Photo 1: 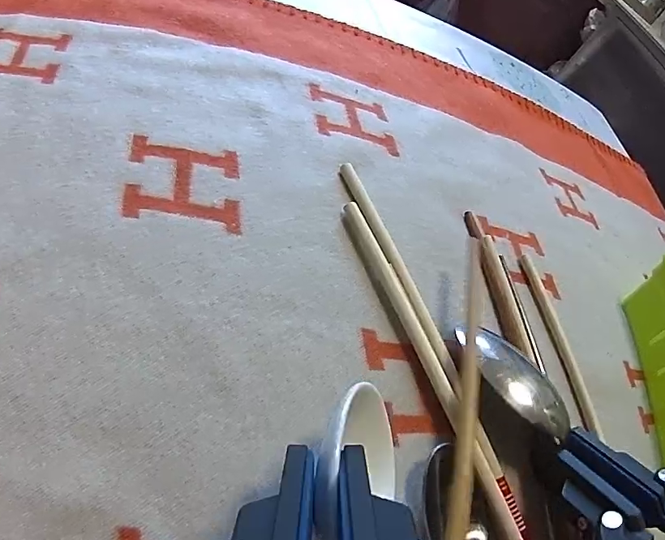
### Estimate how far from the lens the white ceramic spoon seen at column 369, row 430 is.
150 millimetres.

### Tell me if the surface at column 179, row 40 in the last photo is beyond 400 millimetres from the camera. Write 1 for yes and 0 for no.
0

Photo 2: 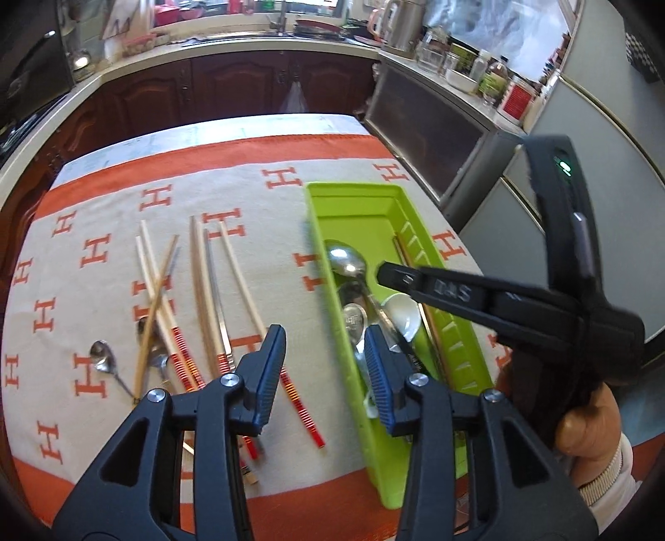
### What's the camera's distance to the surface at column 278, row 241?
266 millimetres.

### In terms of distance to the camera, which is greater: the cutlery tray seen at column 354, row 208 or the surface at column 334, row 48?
The surface at column 334, row 48.

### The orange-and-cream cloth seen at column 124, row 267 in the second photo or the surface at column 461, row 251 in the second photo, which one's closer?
The orange-and-cream cloth seen at column 124, row 267 in the second photo.

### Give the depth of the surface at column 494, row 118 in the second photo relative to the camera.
502 millimetres.

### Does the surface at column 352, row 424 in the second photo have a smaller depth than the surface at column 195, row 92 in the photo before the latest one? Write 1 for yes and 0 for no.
1

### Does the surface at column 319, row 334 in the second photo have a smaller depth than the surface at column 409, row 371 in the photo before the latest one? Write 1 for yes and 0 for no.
0

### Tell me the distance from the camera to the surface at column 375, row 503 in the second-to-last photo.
94 millimetres.

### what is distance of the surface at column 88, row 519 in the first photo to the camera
108 millimetres.

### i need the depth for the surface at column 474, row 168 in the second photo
579 millimetres.

